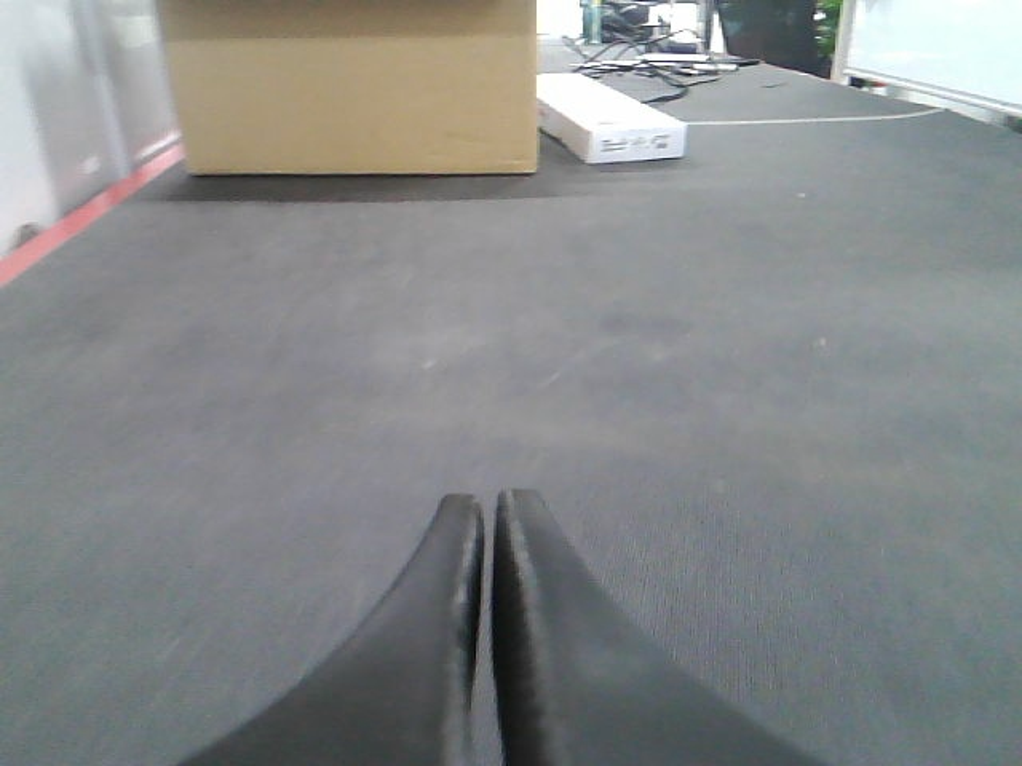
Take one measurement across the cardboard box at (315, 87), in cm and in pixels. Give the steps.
True size ≈ 44.7 cm
Endpoints: (171, 87), (535, 87)
Size in pixels = 535 - 171 = 364 px
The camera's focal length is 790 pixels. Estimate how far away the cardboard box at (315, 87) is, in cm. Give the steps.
Distance from the camera = focal length × true size / size in pixels = 790 × 44.7 / 364 = 97.0 cm
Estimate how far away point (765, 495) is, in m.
0.399
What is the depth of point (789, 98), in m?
1.569
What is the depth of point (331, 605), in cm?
33.5
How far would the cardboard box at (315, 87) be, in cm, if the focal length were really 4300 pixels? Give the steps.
Distance from the camera = focal length × true size / size in pixels = 4300 × 44.7 / 364 = 528.0 cm
